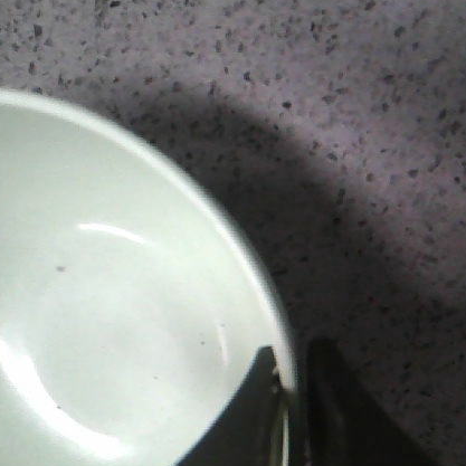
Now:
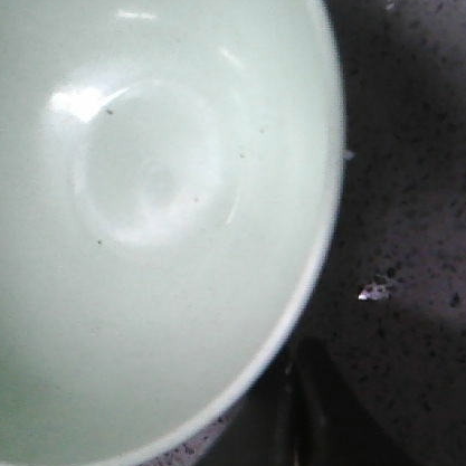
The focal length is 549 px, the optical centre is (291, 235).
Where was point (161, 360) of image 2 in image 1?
out of view
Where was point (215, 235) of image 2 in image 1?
[166, 419]
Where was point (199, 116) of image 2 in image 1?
[152, 304]
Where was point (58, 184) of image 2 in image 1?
[8, 360]
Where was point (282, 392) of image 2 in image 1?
on the gripper
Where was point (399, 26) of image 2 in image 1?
[347, 226]
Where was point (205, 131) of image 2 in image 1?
[157, 318]
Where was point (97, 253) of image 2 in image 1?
[49, 428]
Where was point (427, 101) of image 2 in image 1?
[371, 300]
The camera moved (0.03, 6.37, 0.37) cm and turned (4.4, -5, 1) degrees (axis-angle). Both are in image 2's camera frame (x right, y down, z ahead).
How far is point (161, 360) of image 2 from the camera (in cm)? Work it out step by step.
Same point in image 1: out of view, so can't triangulate
Depth: about 13.1 cm
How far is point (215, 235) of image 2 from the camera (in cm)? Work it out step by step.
Same point in image 1: (166, 419)
Lens distortion: small
With the camera's turn undone = (166, 419) rotated by (-4.4, 5, -1) degrees = (216, 466)
Shift in y = 466 - 235 = 231 px
Pixels from centre = 466 - 235 = 231 px
Depth = (focal length * move down - pixels from centre * move ahead) / shift = (549 * 6.37 - 231 * 0.37) / 231 = (3497.13 - 85.47) / 231 = 3411.66 / 231 = 14.8 cm
